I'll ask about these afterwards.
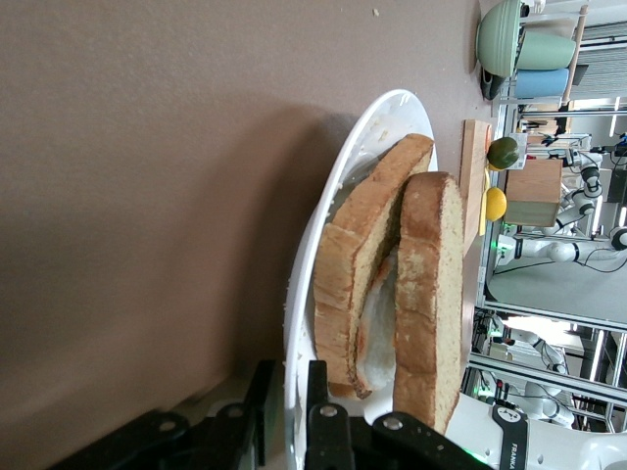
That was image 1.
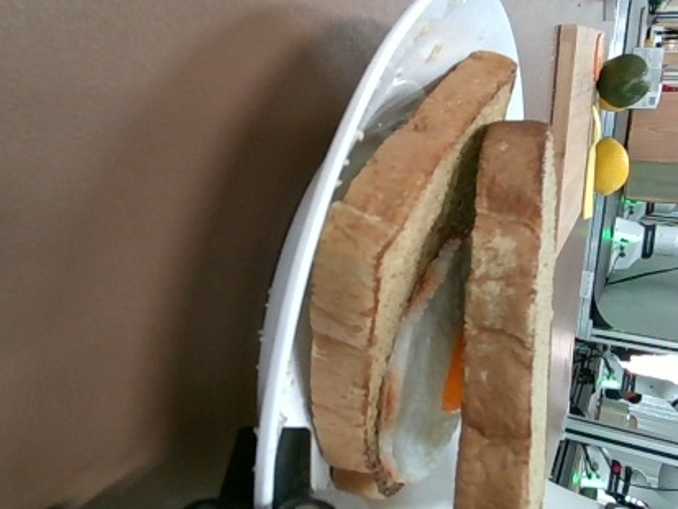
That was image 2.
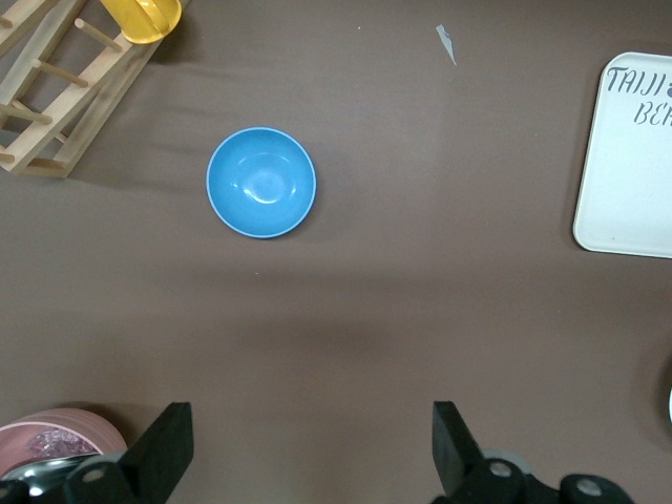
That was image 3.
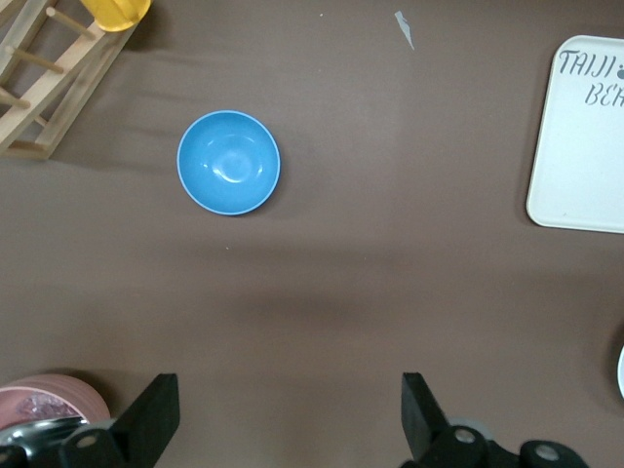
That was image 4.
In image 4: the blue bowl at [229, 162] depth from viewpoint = 53.3cm
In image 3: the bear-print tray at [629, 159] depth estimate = 55.7cm
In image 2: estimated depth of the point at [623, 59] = 83.4cm
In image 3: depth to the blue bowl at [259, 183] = 54.1cm
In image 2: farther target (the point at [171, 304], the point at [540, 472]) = the point at [540, 472]
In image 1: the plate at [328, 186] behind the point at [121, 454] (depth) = 4.2cm
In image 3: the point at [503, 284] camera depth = 58.4cm
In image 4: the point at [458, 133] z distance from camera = 54.1cm
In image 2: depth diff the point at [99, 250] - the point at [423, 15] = -5.8cm
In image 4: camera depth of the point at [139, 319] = 58.5cm
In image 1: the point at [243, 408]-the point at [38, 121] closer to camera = the point at [38, 121]
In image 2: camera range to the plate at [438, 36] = 19.5cm
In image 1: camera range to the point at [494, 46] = 59.9cm
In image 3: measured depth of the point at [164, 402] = 60.1cm
